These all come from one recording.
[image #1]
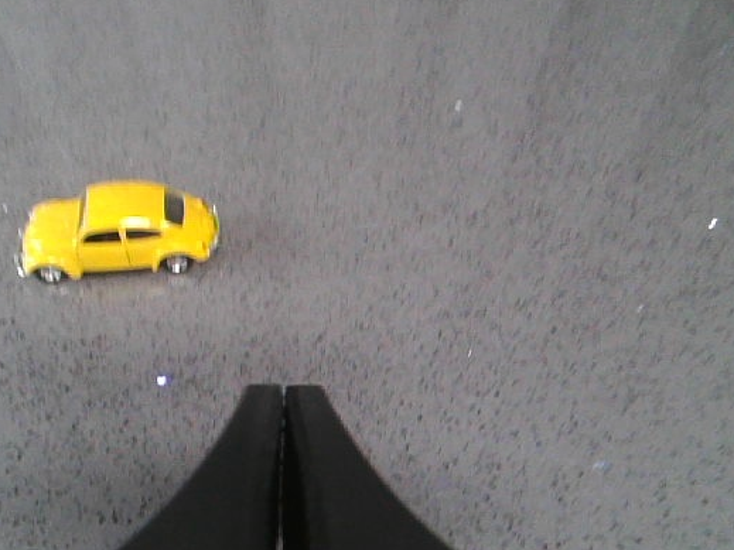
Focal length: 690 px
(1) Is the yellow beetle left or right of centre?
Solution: Left.
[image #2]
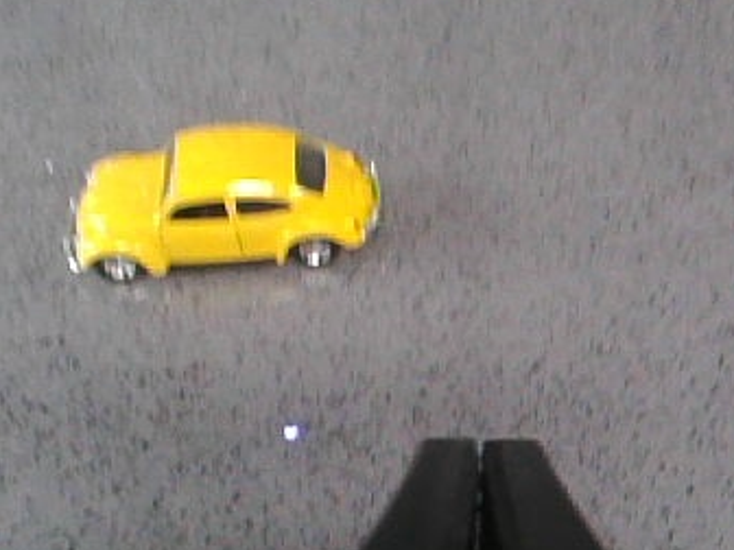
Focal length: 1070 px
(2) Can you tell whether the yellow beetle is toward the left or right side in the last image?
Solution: Left.
